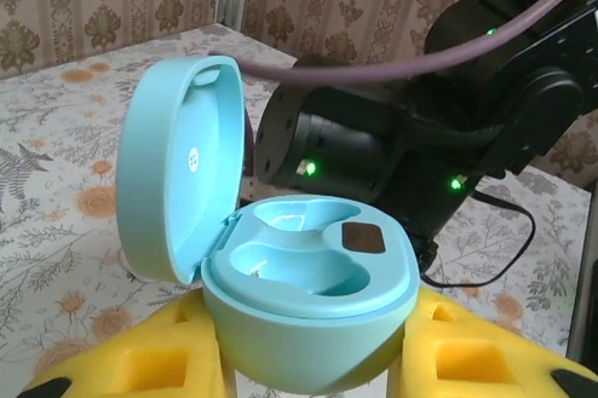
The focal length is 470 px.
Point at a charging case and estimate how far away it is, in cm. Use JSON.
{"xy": [311, 280], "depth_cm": 8.7}
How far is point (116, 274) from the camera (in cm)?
39.8
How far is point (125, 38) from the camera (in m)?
0.799
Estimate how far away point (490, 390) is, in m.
0.059
